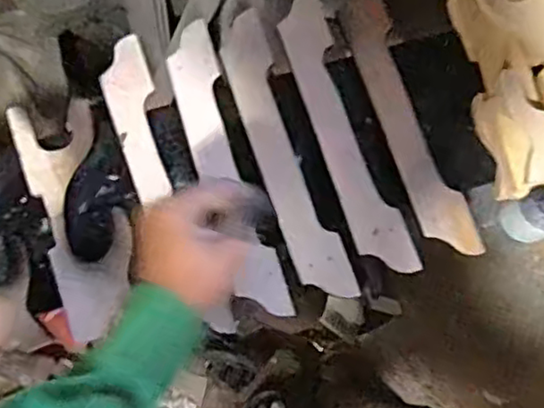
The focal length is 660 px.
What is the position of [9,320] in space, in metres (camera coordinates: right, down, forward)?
(-0.233, 0.104, 0.595)

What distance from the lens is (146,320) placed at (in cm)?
40.1

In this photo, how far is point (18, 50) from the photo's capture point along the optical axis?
1.226 m

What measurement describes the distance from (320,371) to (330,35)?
0.824 meters

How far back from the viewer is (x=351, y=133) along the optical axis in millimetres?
625

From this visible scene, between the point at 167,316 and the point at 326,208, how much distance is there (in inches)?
9.37

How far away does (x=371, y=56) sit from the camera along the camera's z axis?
2.090 ft

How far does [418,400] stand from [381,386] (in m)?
0.075

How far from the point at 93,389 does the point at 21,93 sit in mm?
952

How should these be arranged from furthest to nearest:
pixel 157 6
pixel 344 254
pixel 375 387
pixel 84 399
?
pixel 375 387
pixel 157 6
pixel 344 254
pixel 84 399

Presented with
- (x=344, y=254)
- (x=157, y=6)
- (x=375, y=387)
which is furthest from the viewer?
(x=375, y=387)

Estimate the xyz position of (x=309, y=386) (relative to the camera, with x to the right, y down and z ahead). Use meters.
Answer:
(0.073, 0.355, 1.300)

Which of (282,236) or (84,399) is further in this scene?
(282,236)

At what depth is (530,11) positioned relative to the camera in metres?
0.611

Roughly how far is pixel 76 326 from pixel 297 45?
0.336 m

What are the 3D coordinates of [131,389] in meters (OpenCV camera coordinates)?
(-0.084, 0.110, 0.399)

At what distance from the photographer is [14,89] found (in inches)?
47.81

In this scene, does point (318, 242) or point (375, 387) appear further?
point (375, 387)

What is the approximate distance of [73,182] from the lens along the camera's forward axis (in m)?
0.611

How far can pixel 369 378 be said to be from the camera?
52.15 inches

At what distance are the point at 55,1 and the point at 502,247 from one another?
0.858 metres

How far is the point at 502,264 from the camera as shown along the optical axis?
2.561 feet

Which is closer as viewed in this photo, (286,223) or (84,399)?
(84,399)
